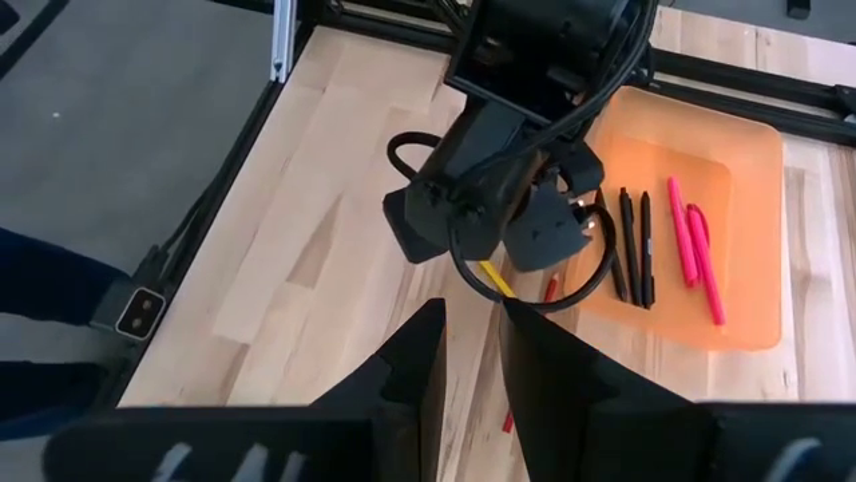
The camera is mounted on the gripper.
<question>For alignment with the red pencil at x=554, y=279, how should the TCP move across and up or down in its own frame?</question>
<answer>Aligning the claw with the red pencil at x=554, y=279 in gripper coordinates takes 12 cm to the right and 15 cm down.</answer>
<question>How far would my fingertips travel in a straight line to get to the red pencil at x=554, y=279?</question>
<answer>The straight-line distance between the gripper tips and the red pencil at x=554, y=279 is 38 cm.</answer>
